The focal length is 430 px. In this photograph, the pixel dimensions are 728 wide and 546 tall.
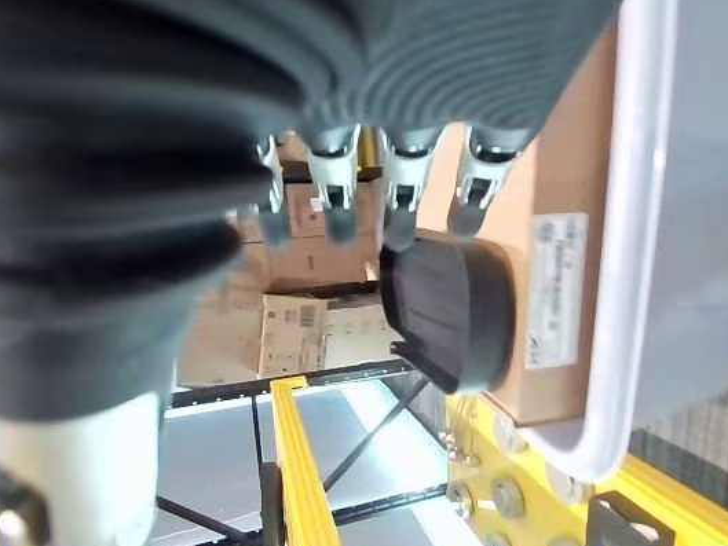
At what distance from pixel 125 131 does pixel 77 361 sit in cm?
3.2

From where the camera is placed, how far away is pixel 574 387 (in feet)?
1.136

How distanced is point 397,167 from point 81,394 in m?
0.110

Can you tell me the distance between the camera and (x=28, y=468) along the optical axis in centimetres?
6.4

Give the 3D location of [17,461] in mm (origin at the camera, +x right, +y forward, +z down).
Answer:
(-54, 64, 29)

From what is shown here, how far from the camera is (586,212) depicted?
0.312 meters

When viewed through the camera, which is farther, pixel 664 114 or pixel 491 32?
pixel 664 114

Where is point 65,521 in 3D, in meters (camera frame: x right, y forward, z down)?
(-0.050, 0.069, 0.042)

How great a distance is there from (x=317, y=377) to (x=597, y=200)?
87.2cm

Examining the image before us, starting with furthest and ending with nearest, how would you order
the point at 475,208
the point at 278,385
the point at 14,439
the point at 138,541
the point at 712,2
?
1. the point at 278,385
2. the point at 712,2
3. the point at 475,208
4. the point at 138,541
5. the point at 14,439

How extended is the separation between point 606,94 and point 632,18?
4.2cm

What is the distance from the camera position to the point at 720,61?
0.269 metres

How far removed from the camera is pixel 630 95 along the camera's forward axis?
26.8cm

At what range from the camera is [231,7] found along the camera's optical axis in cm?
5.1

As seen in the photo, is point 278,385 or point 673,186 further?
point 278,385

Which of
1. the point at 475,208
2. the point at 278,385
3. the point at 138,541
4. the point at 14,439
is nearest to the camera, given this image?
the point at 14,439

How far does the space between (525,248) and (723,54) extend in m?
0.153

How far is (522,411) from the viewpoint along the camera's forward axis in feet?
1.125

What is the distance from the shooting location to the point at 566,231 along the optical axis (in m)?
0.314

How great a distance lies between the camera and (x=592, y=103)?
29.4 cm

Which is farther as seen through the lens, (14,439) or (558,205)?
(558,205)

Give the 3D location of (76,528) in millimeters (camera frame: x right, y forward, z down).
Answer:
(-49, 70, 44)

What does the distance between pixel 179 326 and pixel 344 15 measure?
5.2 cm
